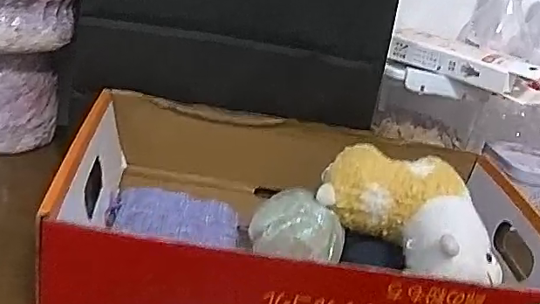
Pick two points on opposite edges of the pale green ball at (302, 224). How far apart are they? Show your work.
True span ≈ 5.8 cm
Edge pixels: (252, 218), (344, 229)
Span in the image = sqrt((344 - 252)^2 + (229 - 218)^2) = 93 px
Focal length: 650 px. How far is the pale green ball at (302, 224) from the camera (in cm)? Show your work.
Distance = focal length * true span / span in the image = 650 * 5.8 / 93 = 40.5 cm
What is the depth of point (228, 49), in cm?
50.8
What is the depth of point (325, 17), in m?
0.494
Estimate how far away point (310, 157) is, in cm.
52.8
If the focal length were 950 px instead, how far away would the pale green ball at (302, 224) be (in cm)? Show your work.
Distance = focal length * true span / span in the image = 950 * 5.8 / 93 = 59.2 cm
